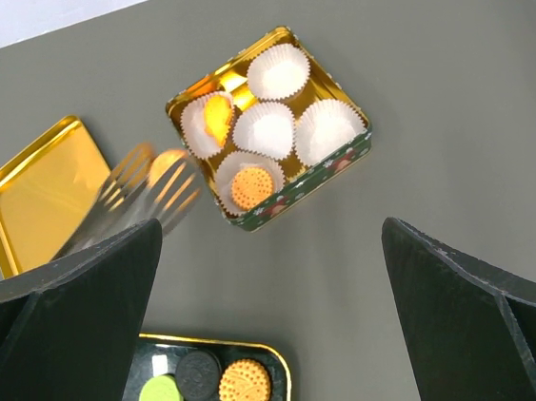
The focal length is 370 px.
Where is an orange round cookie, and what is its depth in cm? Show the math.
Pixel: (245, 382)
Edges: (221, 380), (269, 380)
Size in pixels = 269 - 221 = 48 px
True size ~ 4.6 cm
Distance = focal length * true size / size in pixels = 370 * 4.6 / 48 = 35.5 cm
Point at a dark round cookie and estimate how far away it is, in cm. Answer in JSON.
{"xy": [198, 368], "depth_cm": 35.3}
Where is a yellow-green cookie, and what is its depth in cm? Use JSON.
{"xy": [156, 384], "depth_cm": 36.1}
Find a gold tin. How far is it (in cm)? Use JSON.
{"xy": [35, 200], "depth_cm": 49.1}
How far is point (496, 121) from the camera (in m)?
0.38
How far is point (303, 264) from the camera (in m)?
0.38
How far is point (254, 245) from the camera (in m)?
0.40
